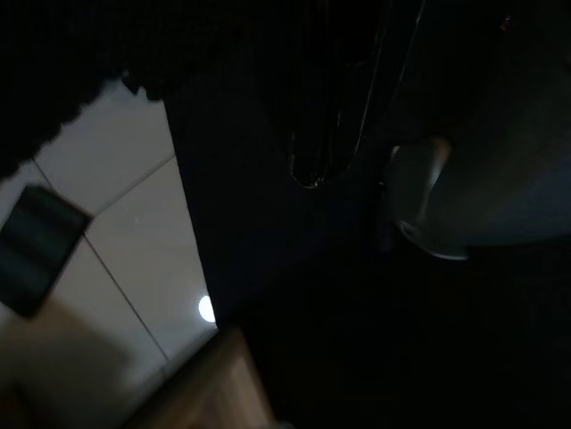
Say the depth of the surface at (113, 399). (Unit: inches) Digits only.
31.5
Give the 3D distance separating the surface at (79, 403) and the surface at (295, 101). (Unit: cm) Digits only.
98.6
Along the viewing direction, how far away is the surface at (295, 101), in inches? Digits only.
2.9
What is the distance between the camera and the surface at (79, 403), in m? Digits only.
0.811
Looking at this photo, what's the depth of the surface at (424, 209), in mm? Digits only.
326
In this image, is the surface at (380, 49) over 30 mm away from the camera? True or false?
True.
